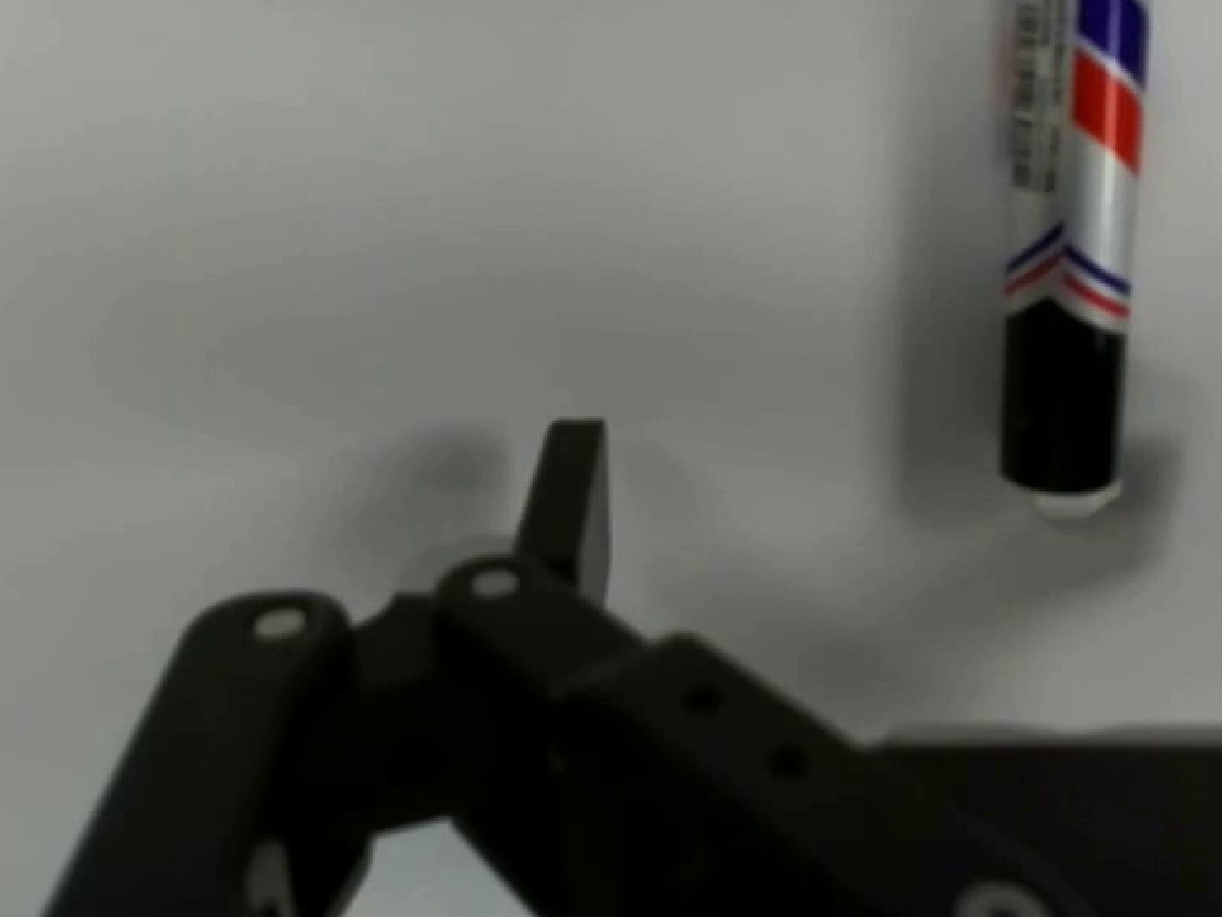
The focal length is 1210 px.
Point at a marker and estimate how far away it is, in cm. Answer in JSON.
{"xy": [1069, 225], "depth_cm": 14.5}
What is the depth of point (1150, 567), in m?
0.177
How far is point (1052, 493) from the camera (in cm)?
15.7
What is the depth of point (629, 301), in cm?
16.4
